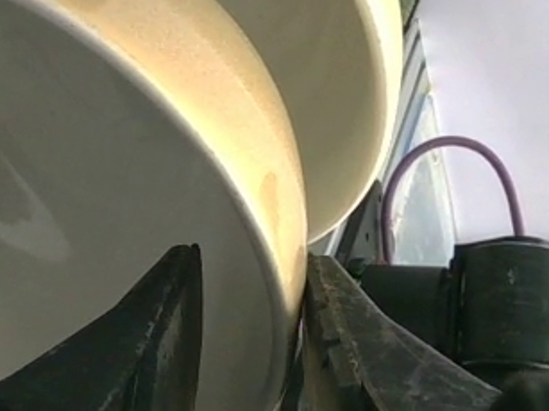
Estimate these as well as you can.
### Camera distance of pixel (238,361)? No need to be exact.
The depth of pixel (238,361) is 5 in.

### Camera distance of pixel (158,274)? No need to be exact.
The depth of pixel (158,274) is 5 in.

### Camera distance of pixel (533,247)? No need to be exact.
The depth of pixel (533,247) is 17 in.

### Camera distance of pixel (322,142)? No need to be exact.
The depth of pixel (322,142) is 7 in.

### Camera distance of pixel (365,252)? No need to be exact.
The depth of pixel (365,252) is 21 in.

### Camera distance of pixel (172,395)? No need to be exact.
The depth of pixel (172,395) is 4 in.

